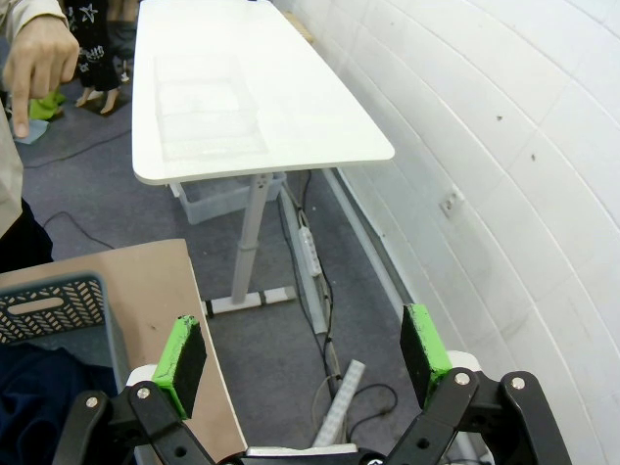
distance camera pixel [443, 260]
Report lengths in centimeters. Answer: 138.8 centimeters
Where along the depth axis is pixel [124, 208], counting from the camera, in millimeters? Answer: 1626 millimeters
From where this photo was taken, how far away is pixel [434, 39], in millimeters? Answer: 1190 millimeters
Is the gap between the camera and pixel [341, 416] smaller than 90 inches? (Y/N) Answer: Y
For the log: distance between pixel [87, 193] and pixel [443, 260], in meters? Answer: 1.743 meters
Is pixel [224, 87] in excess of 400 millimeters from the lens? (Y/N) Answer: Y
